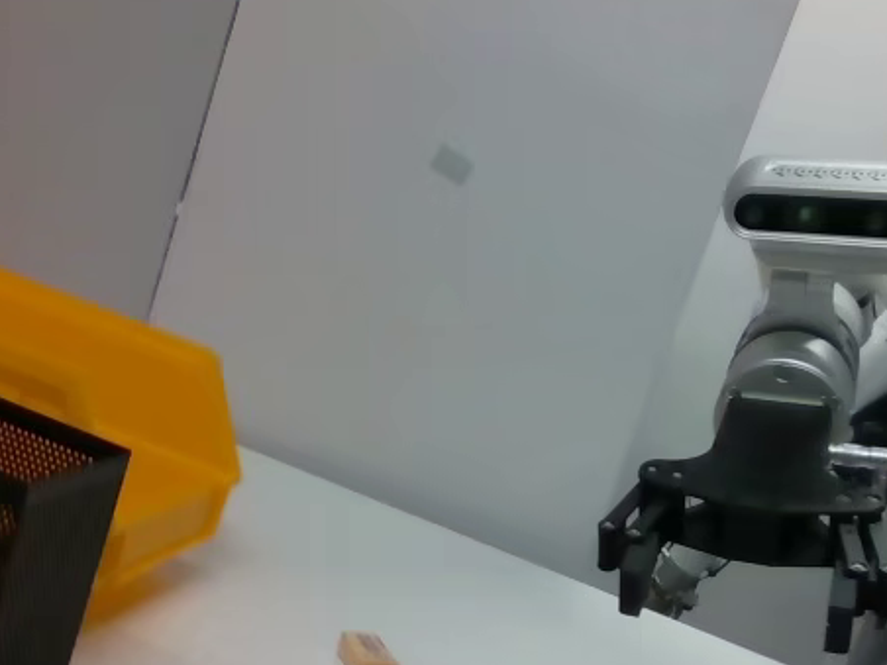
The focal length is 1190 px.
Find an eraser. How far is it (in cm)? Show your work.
Location: (367, 660)
Opposite edges: (337, 654), (396, 661)
Apparent size = √((396 − 337)² + (661 − 654)²) = 59 px
Real size ≈ 3.1 cm
Depth = focal length × real size ÷ apparent size = 1190 × 3.1 ÷ 59 = 62.5 cm
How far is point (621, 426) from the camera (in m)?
0.932
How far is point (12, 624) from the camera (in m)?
0.424
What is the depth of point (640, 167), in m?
0.900
